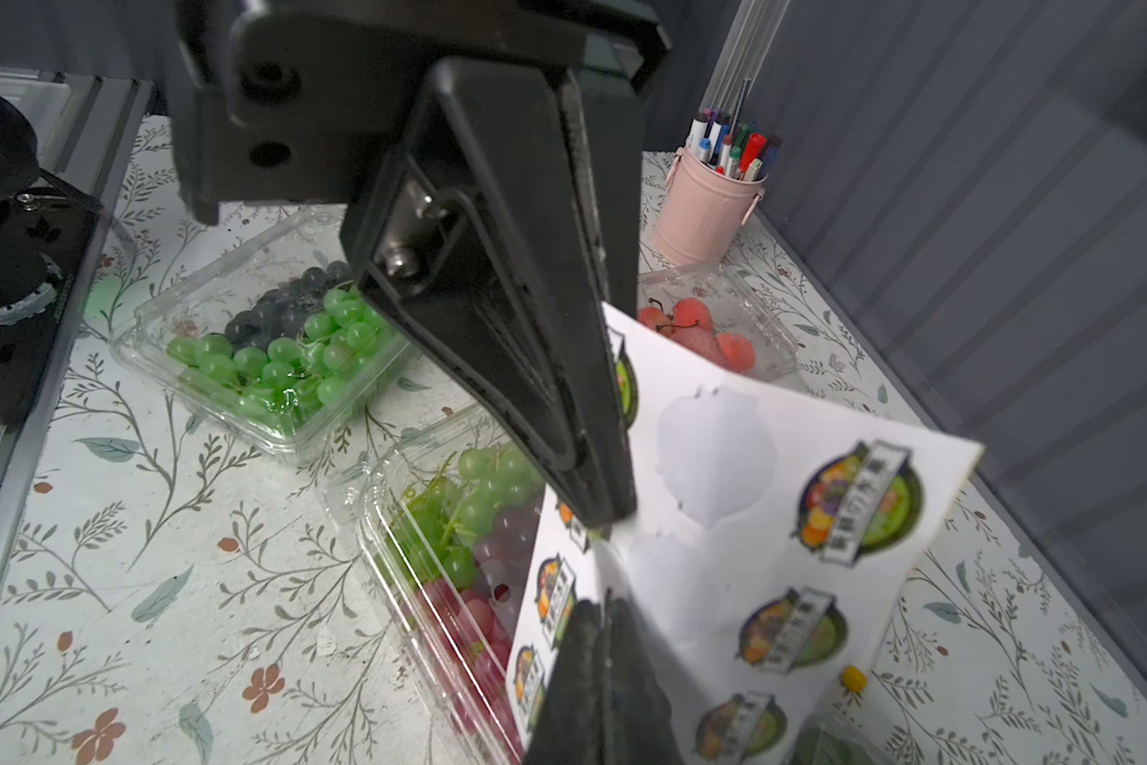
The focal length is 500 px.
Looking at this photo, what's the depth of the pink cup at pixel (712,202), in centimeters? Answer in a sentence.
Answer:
The pink cup at pixel (712,202) sits 53 centimeters from the camera.
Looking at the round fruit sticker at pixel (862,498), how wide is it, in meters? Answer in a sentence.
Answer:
In reality, the round fruit sticker at pixel (862,498) is 0.02 meters wide.
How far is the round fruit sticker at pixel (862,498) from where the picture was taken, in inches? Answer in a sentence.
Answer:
The distance from the camera to the round fruit sticker at pixel (862,498) is 3 inches.
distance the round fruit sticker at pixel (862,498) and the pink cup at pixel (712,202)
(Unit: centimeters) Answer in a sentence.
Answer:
Measured point to point, the round fruit sticker at pixel (862,498) and the pink cup at pixel (712,202) are 48 centimeters apart.
